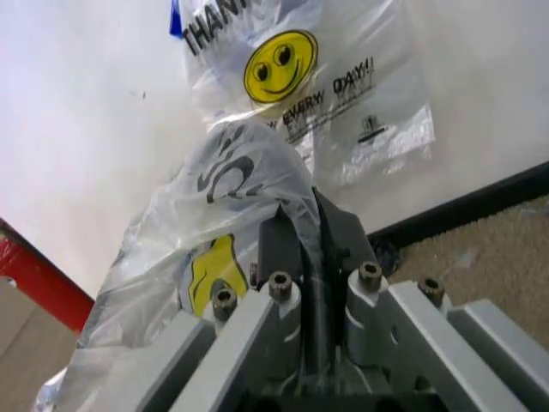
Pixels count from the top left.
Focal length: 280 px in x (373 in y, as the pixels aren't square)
Say the depth of the bag at (223, 189). [millimetres] Approximately 147 mm.
Depth of the spot at (487, 178) from the viewer? [millimetres] Approximately 478 mm.
Check if the spot at (280, 289) is closer to camera than the spot at (152, 73). Return a boolean. True
The spot at (289, 92) or the spot at (471, 160): which one is nearer the camera? The spot at (289, 92).
From the viewpoint of this shot, is the spot at (36, 31) under 300 mm away? Return a boolean. False
